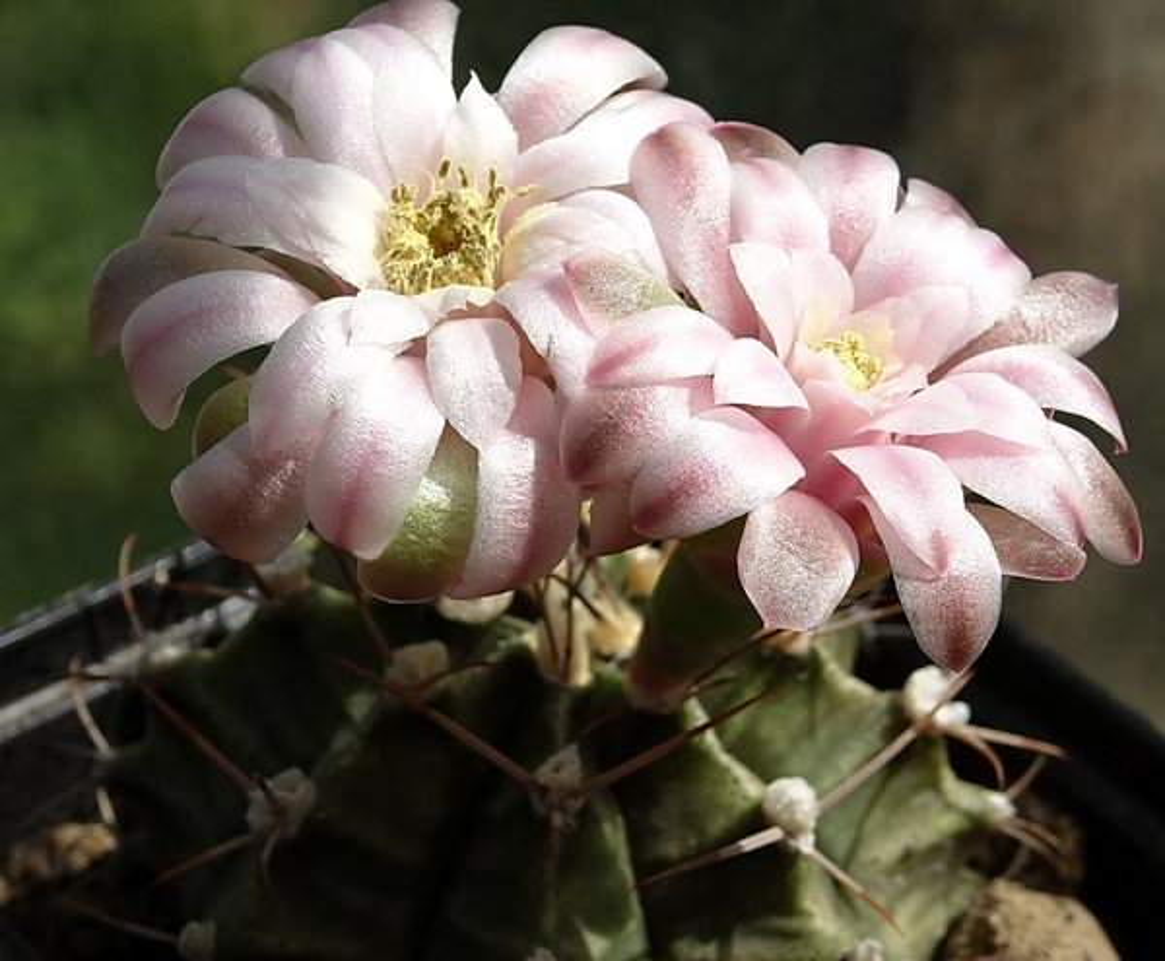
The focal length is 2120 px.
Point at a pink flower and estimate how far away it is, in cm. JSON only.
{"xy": [847, 391], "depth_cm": 14.0}
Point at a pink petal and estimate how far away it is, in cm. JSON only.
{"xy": [278, 212], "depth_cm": 14.6}
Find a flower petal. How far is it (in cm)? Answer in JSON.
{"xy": [521, 501], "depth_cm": 13.7}
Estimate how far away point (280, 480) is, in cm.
13.8
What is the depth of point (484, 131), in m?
0.153
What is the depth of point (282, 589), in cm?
19.2
